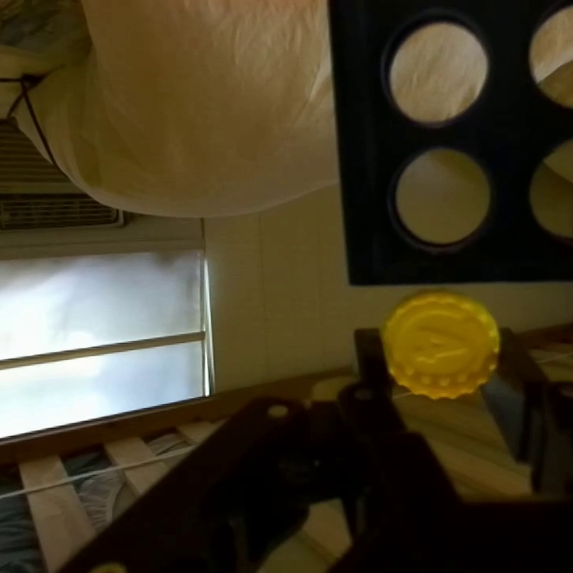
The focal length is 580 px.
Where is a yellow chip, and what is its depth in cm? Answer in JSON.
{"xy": [439, 344], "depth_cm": 15.7}
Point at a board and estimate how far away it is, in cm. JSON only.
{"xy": [512, 144], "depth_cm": 14.0}
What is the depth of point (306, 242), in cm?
138.6
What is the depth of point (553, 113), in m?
0.14
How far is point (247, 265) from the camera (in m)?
1.32
